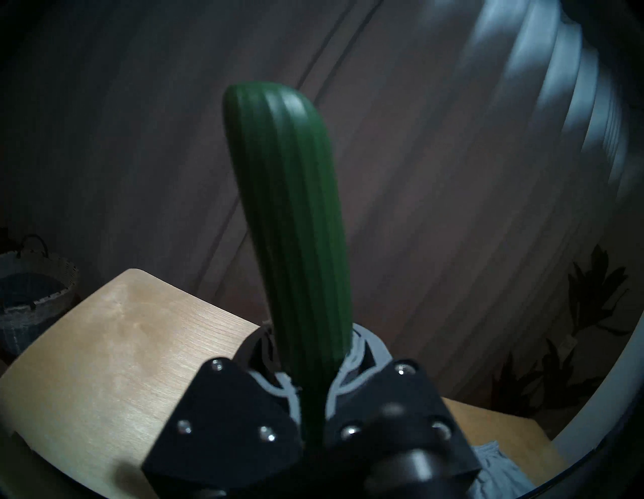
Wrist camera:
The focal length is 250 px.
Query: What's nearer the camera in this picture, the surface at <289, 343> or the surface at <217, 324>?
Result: surface at <289, 343>
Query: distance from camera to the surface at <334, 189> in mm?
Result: 74
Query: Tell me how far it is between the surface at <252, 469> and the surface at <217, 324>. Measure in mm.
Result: 353
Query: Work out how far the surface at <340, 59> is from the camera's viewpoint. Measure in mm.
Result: 826
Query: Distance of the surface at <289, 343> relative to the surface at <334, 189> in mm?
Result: 52
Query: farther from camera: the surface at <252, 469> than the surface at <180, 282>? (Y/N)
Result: N
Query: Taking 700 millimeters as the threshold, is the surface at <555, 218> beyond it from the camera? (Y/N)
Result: Y
